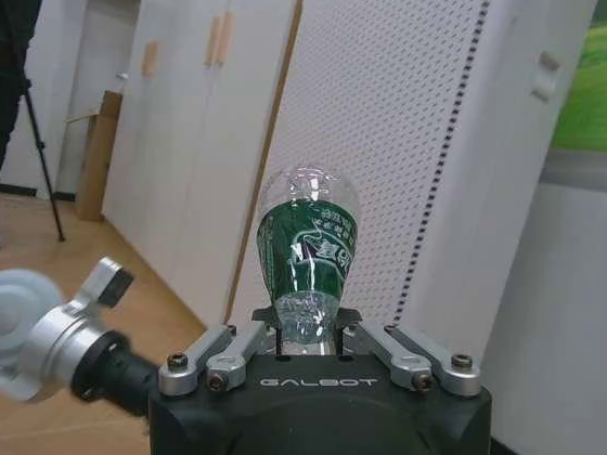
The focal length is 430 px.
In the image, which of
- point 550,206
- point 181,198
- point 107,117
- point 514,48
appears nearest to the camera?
point 514,48

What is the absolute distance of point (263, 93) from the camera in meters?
1.073

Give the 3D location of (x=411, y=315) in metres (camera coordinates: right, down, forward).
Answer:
(0.180, 0.148, 0.722)

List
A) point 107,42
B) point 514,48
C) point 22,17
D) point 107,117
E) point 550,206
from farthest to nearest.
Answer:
point 107,42
point 107,117
point 22,17
point 550,206
point 514,48

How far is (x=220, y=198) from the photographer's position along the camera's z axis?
3.853 feet

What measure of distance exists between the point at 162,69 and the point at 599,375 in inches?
66.67

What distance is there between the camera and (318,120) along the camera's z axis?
901mm

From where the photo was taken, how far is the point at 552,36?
0.770 metres

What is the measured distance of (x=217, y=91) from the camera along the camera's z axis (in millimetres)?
1263

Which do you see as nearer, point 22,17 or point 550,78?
point 550,78

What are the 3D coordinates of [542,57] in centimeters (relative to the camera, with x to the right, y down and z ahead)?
(43.0, -30.6, 77.6)

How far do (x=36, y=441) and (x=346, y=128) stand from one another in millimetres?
813

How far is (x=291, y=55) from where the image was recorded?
3.353 feet

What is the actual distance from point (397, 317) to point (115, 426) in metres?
0.598

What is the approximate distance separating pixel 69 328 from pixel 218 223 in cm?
78.2

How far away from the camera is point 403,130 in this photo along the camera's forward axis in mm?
722

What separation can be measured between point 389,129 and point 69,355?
23.38 inches

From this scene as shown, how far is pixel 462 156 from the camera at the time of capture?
0.693 meters

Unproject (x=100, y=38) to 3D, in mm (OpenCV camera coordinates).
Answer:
(-1236, -1153, 2495)

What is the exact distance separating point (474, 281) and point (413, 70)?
0.406 metres

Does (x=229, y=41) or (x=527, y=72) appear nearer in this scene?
(x=527, y=72)

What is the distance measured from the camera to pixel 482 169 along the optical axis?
29.06 inches
